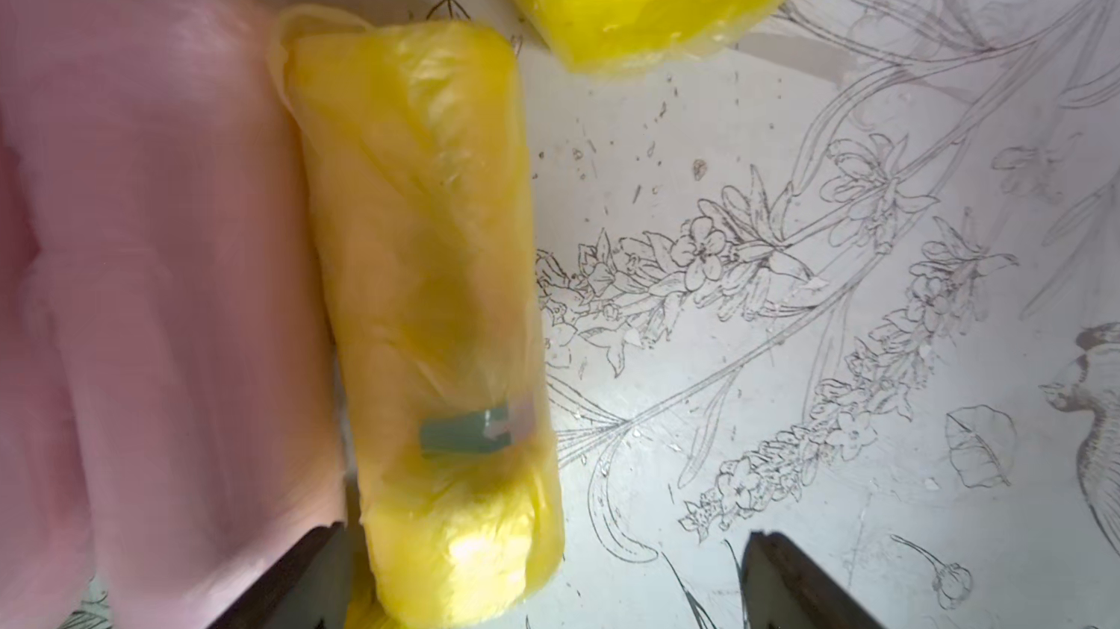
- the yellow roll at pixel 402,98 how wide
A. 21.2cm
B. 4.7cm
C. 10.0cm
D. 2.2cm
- B
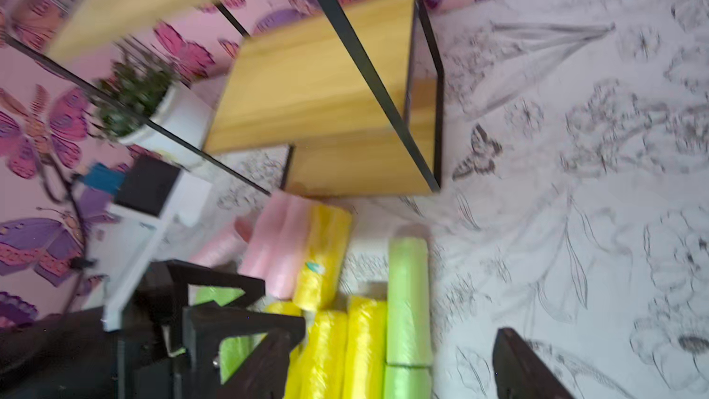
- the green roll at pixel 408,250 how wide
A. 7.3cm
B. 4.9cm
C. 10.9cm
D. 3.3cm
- B
